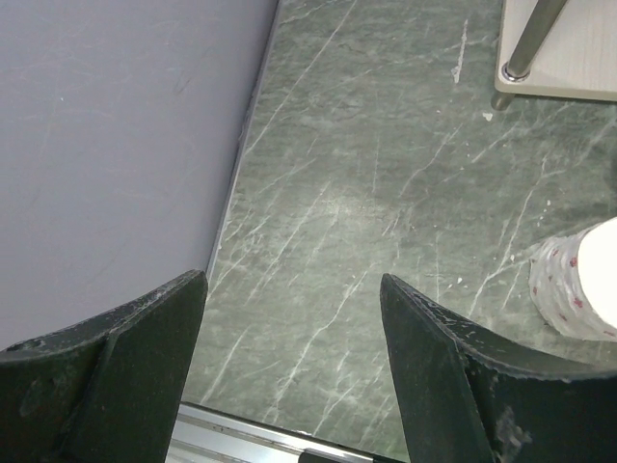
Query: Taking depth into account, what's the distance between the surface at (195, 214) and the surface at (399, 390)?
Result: 40.5 cm
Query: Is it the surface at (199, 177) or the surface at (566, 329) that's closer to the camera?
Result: the surface at (566, 329)
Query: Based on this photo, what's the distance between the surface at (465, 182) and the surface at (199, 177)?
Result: 33.8 cm
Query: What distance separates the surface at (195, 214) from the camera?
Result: 48.0 cm
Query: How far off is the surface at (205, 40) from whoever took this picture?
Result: 44.1 cm
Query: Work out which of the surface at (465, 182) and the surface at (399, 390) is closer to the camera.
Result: the surface at (399, 390)
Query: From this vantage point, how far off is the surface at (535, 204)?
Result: 45.7 cm
